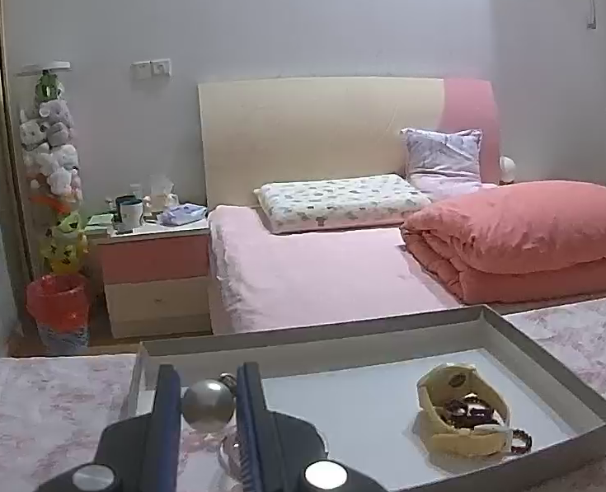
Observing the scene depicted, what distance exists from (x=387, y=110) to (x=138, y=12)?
3.949ft

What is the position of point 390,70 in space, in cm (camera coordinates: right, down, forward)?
(43.8, -82.8, 230.2)

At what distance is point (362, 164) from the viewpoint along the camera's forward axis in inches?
90.72

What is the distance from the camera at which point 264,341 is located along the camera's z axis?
0.42 meters

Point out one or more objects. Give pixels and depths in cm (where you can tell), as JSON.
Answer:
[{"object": "silver ball pendant", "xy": [208, 405], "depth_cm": 11.7}, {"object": "folded salmon quilt", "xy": [524, 237], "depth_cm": 123.0}, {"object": "silver ring", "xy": [230, 452]}, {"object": "pink nightstand", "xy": [157, 271], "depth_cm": 193.9}, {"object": "grey tray", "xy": [574, 427], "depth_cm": 32.6}]

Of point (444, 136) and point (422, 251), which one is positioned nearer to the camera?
point (422, 251)

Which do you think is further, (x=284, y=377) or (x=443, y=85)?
(x=443, y=85)

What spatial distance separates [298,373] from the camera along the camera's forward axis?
41.7cm

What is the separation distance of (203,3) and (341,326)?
2008 mm

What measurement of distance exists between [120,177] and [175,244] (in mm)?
483

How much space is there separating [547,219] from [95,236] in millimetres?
1602

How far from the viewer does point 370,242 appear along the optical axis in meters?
1.74

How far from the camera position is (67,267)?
195.3 cm

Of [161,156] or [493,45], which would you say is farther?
[493,45]

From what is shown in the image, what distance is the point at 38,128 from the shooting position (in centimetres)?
182.2

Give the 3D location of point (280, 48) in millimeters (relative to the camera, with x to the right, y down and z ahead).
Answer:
(-76, -887, 2162)

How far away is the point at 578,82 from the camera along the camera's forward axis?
101.63 inches

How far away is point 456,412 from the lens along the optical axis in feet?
1.14
